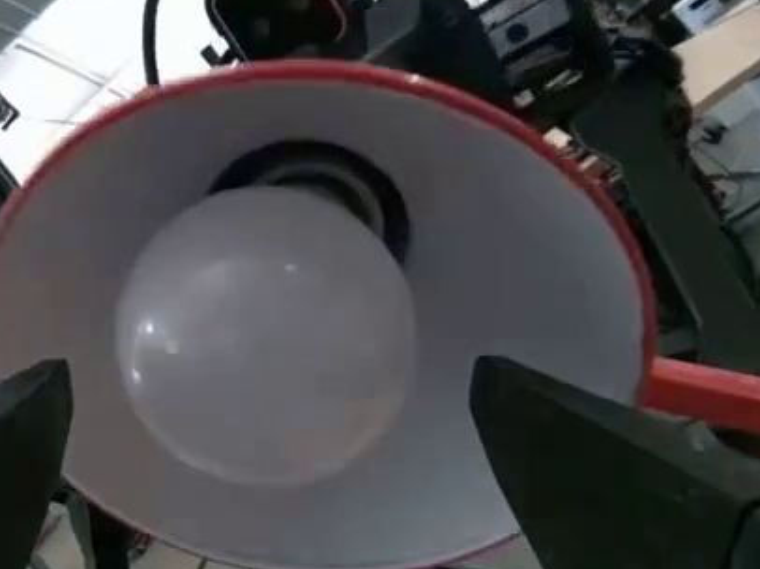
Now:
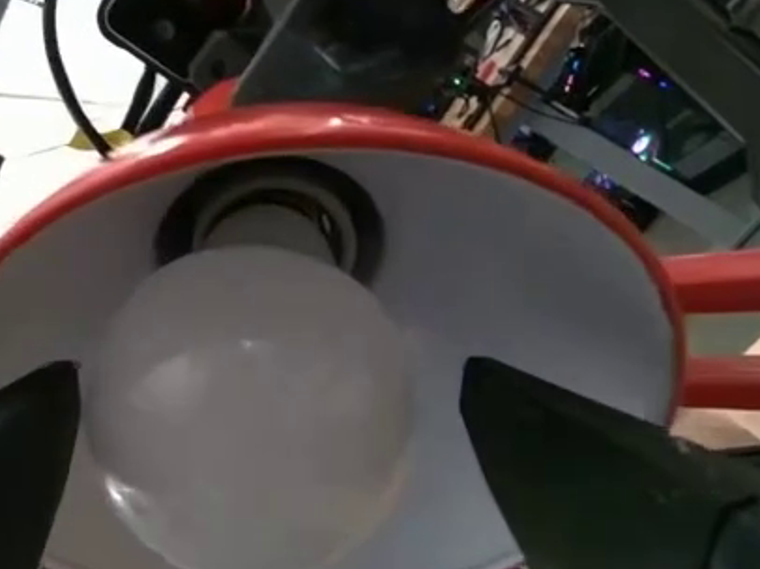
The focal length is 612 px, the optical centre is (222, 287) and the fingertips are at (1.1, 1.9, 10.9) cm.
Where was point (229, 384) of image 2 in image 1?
[260, 295]
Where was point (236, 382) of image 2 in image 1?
[267, 295]
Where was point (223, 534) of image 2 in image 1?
[219, 426]
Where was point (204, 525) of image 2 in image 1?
[206, 413]
